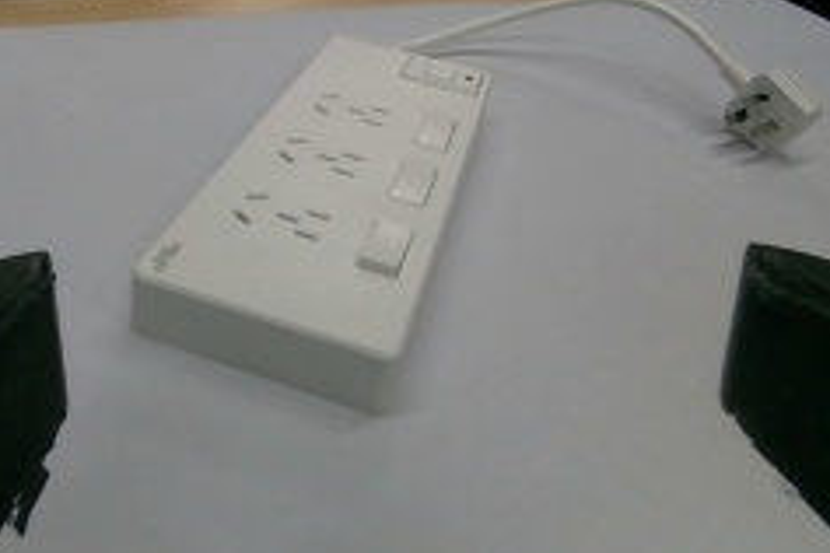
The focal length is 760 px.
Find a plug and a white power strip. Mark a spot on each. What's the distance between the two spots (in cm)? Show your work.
Plug: at (772, 110), depth ≈ 38.9 cm
White power strip: at (278, 281), depth ≈ 23.6 cm
Offset across the image ≈ 26.0 cm
Depth offset = 38.9 - 23.6 = 15.3 cm
Total distance = sqrt(offset across the image^2 + depth offset^2) = sqrt(26.0^2 + 15.3^2) = 30.2 cm
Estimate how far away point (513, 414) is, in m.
0.24
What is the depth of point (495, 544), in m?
0.20
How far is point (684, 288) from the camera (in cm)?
30.1
